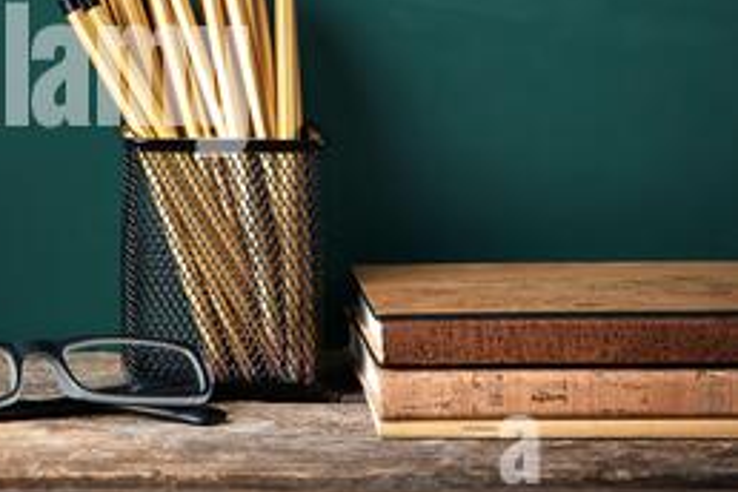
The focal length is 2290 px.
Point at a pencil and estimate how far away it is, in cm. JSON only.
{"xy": [261, 30], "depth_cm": 88.7}
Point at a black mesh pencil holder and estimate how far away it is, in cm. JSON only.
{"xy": [227, 256], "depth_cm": 86.7}
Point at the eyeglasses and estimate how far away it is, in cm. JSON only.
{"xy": [4, 379], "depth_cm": 91.0}
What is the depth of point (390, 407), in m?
0.820
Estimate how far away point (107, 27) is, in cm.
88.2
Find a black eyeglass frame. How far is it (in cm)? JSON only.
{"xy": [15, 384], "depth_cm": 84.6}
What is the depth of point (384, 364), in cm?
82.1
